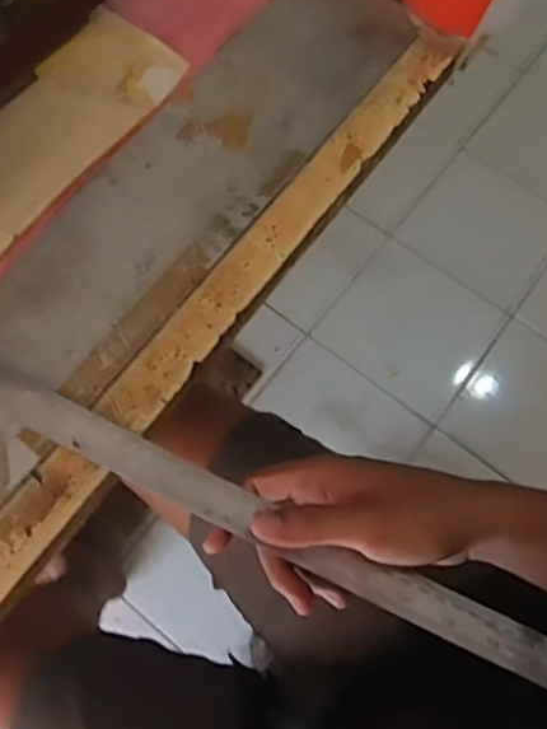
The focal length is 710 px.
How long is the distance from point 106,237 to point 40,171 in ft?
0.221

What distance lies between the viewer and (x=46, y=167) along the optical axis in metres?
0.475

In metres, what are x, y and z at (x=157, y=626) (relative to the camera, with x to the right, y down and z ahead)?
(-0.200, 0.443, 1.220)

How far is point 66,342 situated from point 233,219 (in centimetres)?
14.2

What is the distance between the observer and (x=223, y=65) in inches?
20.72

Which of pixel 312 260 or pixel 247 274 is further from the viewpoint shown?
pixel 312 260

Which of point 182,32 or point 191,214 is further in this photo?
point 182,32

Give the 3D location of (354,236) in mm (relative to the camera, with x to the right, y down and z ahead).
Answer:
(168, -272, 1504)

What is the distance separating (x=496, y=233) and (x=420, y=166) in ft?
0.744

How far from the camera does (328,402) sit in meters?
1.421

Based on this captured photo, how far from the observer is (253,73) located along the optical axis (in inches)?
20.62

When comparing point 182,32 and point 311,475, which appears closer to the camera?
point 311,475

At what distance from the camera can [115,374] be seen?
0.438 m

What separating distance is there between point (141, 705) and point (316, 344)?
0.897m

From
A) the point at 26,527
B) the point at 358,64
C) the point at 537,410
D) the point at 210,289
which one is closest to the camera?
the point at 26,527

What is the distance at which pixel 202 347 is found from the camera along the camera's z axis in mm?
453

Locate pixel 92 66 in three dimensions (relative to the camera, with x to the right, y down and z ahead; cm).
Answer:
(-13.6, -22.4, 51.5)

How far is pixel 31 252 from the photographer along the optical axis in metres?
0.454

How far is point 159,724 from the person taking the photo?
61.3 centimetres

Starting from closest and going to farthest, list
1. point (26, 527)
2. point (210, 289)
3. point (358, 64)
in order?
point (26, 527)
point (210, 289)
point (358, 64)

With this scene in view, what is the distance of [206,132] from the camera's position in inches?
19.94

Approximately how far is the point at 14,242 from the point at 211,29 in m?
0.238

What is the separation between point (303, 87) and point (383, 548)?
1.099 feet
